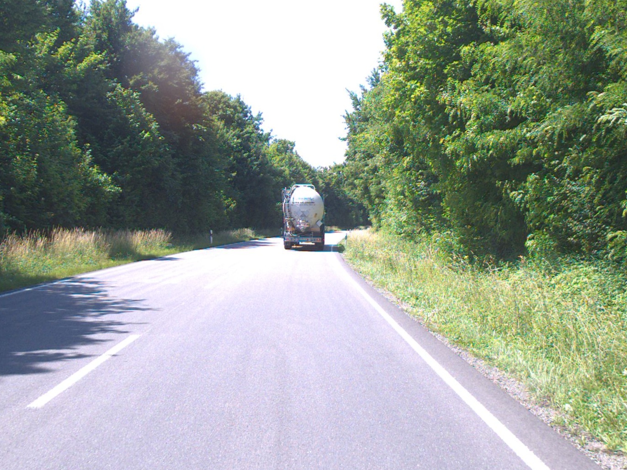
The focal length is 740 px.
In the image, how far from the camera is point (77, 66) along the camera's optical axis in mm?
41357

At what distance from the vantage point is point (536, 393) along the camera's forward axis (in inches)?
287

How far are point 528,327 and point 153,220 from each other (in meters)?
39.6

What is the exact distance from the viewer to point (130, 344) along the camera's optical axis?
955cm

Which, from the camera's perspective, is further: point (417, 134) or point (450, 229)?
point (450, 229)

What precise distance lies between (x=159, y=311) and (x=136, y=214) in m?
33.7

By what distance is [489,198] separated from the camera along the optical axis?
2190 cm

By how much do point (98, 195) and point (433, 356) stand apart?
101 feet

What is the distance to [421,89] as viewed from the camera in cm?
1989

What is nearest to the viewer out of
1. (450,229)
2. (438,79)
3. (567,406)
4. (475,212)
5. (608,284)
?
(567,406)

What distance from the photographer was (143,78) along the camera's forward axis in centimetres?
4817

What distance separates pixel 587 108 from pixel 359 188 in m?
64.1

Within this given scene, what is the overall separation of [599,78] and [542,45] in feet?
5.56

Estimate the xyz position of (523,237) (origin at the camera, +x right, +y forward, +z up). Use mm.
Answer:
(5841, 20581, -72)

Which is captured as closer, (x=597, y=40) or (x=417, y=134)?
(x=597, y=40)

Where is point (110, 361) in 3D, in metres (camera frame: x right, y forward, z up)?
(-2.29, 8.35, -1.36)

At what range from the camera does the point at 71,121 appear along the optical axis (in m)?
38.9

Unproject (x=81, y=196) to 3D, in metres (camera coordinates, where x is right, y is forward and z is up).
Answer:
(-10.61, 33.67, 1.67)

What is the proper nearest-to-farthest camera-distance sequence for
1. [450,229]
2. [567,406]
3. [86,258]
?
[567,406] < [86,258] < [450,229]

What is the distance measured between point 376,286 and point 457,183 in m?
6.10

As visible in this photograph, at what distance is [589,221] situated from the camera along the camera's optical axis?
47.2 ft

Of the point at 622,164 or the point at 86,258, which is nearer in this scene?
the point at 622,164

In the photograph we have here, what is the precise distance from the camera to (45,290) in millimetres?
16672
